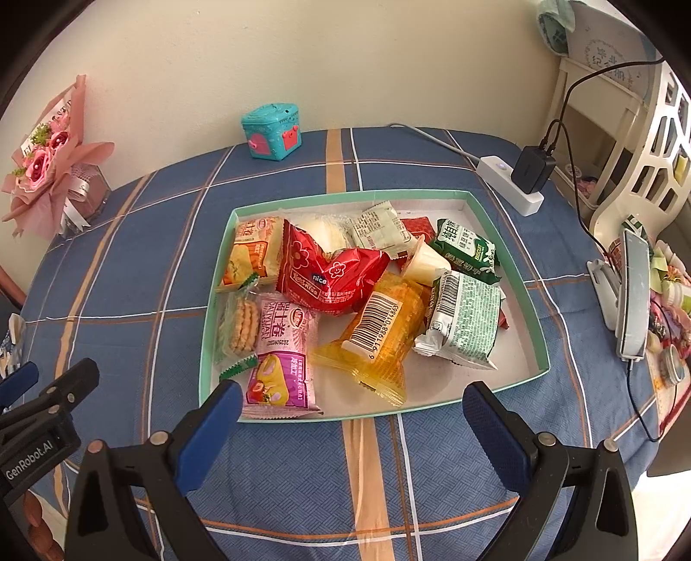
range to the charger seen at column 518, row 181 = 294 mm
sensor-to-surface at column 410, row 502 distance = 157 mm
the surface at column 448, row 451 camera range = 175 mm
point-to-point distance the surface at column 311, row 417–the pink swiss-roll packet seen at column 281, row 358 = 51 mm
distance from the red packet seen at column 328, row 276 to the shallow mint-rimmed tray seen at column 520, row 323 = 188 mm
